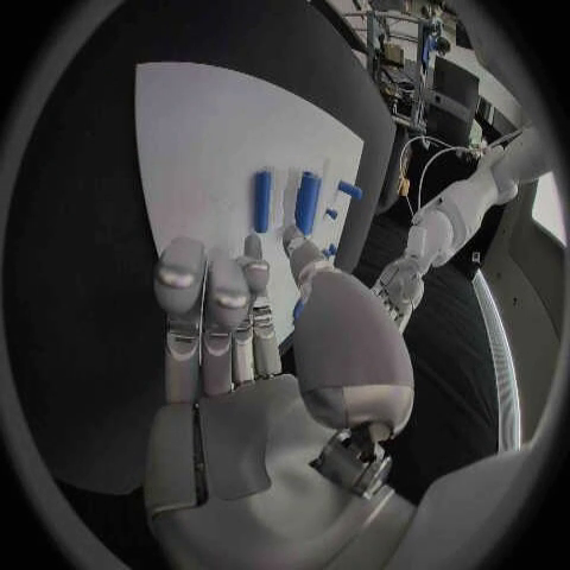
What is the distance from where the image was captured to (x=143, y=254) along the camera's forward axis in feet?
0.335

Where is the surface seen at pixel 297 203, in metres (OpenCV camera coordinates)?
(0.019, -0.078, 0.185)

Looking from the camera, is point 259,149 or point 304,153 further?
point 304,153

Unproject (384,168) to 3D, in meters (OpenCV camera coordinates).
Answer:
(0.394, -0.357, 0.480)

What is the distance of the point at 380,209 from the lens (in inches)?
43.98

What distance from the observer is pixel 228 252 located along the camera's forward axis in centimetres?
16.4

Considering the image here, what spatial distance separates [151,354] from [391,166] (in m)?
1.528

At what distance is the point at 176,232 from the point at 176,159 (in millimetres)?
47

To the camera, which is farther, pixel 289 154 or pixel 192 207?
pixel 289 154

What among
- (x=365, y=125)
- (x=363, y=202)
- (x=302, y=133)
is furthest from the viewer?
(x=363, y=202)

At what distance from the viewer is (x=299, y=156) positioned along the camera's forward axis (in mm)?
171

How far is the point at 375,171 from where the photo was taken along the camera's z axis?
1.386ft

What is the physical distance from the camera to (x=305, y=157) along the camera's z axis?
17.9 centimetres

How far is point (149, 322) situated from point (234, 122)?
0.560ft

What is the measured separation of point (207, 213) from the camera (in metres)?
0.128

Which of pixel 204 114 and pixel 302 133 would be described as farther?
pixel 302 133

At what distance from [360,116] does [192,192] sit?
1.076 feet

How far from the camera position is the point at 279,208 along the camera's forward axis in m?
0.188

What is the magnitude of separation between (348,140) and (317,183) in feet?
0.495

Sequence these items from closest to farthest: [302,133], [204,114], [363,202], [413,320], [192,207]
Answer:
[204,114]
[192,207]
[302,133]
[363,202]
[413,320]

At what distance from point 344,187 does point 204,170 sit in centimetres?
23.6

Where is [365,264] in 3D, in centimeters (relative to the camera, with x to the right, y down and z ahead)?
(75.4, -14.1, 133.0)

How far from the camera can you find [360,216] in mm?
477
